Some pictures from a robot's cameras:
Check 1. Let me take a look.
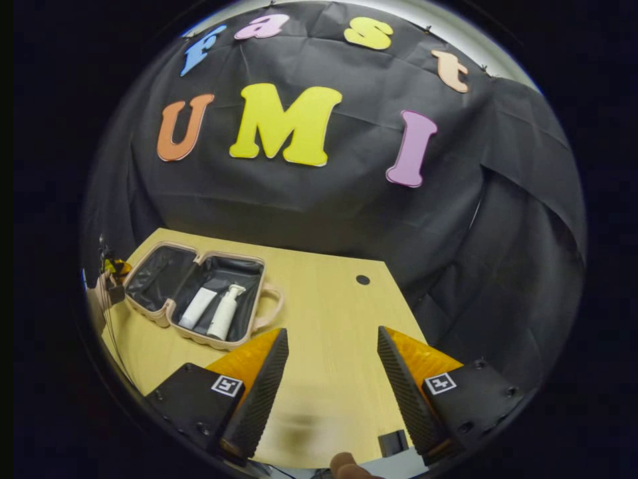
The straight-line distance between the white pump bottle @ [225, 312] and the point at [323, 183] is 56.7cm.
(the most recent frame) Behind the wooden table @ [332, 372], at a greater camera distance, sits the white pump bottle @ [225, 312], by 6.5cm.
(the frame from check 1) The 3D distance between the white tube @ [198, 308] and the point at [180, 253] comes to 23.4cm.
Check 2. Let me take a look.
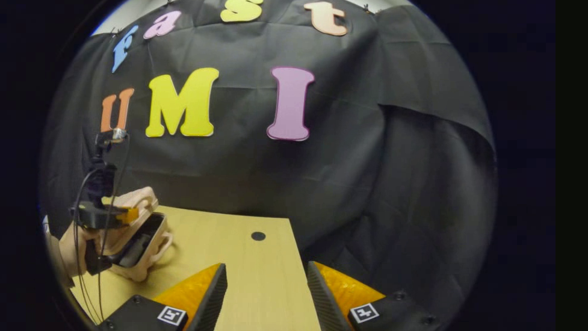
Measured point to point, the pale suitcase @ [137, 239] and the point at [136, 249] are 5.9cm apart.
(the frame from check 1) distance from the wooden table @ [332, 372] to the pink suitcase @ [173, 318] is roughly 41.0cm
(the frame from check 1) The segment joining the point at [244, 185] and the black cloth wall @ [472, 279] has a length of 111.7cm.
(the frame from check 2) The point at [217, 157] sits 74.6cm from the camera.
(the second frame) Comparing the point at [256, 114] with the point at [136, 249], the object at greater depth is the point at [256, 114].
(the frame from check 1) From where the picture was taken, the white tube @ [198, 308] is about 48.1cm away.
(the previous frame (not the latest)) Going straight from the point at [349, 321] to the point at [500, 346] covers 79.1cm.
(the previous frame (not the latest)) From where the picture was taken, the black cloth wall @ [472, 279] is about 85.6cm away.
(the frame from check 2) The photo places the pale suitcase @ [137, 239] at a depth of 47.4cm.
